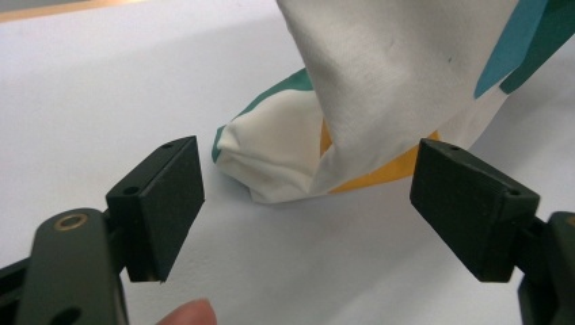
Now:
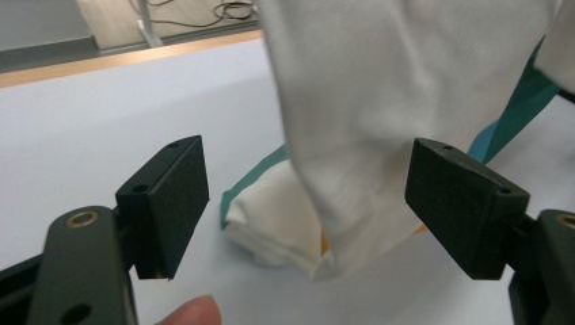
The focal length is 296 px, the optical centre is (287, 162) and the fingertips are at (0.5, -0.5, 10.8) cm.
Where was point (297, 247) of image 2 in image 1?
[293, 162]
